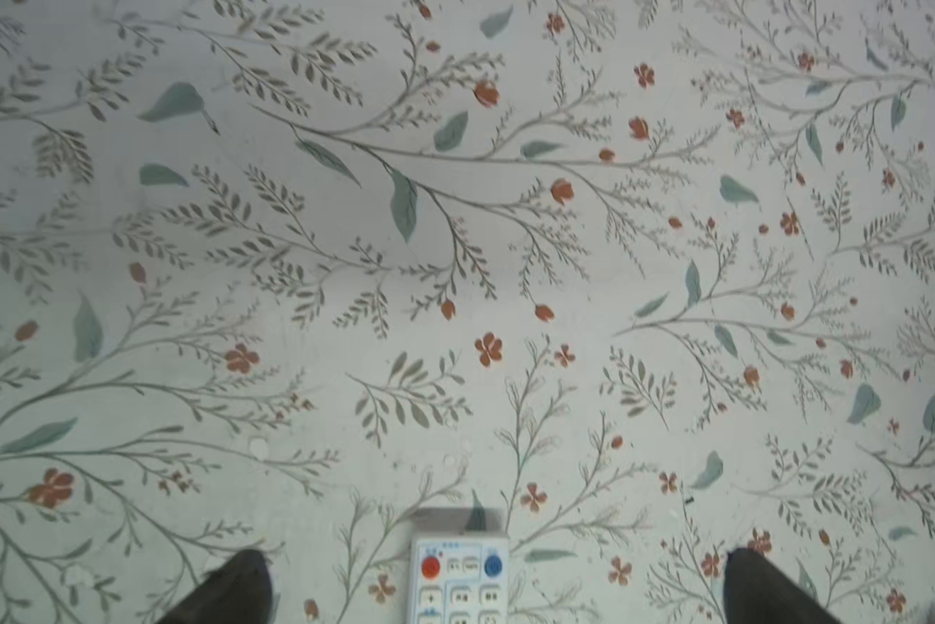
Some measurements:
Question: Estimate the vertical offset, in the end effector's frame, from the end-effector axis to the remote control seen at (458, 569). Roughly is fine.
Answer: It's 13 cm down in the gripper's frame.

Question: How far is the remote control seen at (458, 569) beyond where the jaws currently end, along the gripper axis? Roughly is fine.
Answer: Around 9 cm to go.

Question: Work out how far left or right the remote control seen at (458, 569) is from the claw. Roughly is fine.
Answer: Just about 2 cm to the left.

